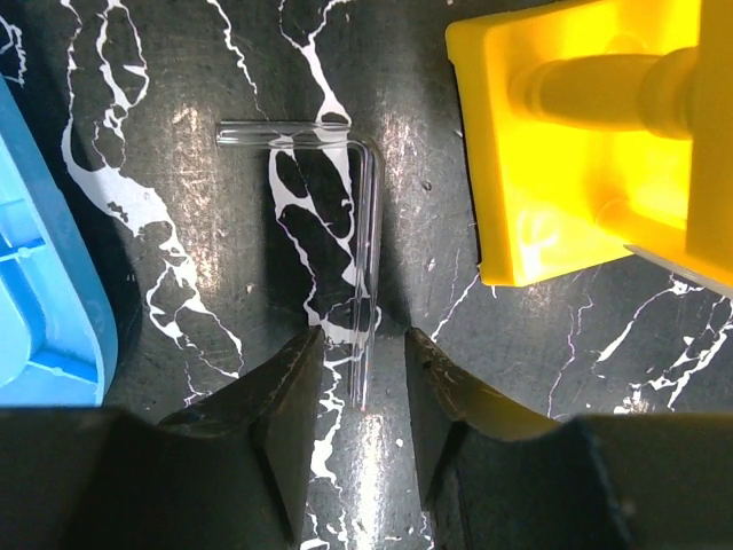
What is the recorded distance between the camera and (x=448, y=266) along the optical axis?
148mm

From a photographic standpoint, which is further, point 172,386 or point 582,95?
point 172,386

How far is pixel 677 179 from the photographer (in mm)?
131

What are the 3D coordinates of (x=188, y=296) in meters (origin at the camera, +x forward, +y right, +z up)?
(0.140, -0.057, -0.005)

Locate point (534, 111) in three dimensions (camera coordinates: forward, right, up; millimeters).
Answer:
(109, 41, 41)

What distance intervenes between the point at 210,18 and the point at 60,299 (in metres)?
0.089

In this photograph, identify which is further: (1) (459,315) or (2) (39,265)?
(1) (459,315)

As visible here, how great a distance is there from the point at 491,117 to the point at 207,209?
8.4cm

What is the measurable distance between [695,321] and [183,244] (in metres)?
0.188

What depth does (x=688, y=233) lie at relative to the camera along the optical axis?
0.060 metres

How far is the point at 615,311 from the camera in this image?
0.164m

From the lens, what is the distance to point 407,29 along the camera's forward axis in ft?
0.392

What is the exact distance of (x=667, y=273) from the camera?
161 mm

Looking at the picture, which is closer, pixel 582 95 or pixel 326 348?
pixel 582 95

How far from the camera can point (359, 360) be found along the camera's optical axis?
15.7 cm

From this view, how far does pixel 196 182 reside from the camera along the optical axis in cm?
12.8

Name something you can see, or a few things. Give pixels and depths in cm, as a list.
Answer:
- black marbled table [230, 288]: 14.1 cm
- yellow plastic test-tube rack [573, 150]: 12.3 cm

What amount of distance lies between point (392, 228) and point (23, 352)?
0.116 metres
